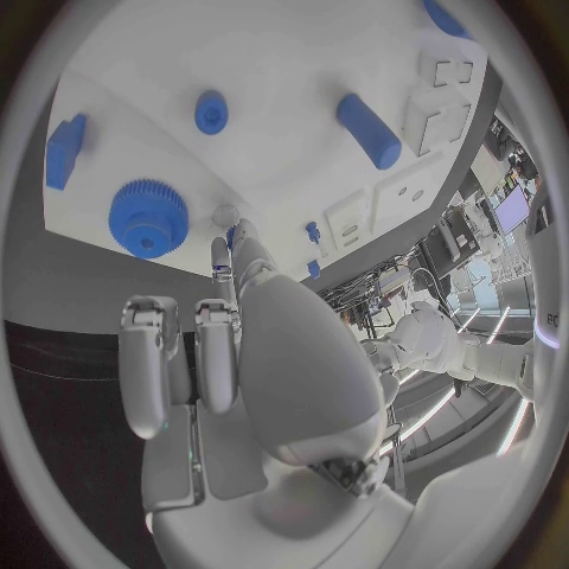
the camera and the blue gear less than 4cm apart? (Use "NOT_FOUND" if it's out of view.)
Nope
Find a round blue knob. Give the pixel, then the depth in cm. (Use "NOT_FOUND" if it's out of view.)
211,113, 4.4cm
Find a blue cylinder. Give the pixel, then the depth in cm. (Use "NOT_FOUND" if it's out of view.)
368,129, 5.5cm
